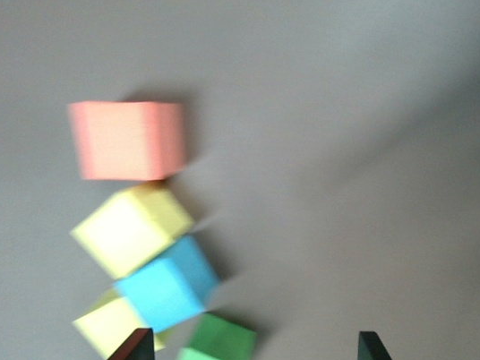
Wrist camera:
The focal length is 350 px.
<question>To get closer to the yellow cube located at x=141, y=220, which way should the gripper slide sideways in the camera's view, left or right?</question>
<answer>left</answer>
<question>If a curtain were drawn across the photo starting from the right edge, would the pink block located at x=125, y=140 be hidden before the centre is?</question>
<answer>no</answer>
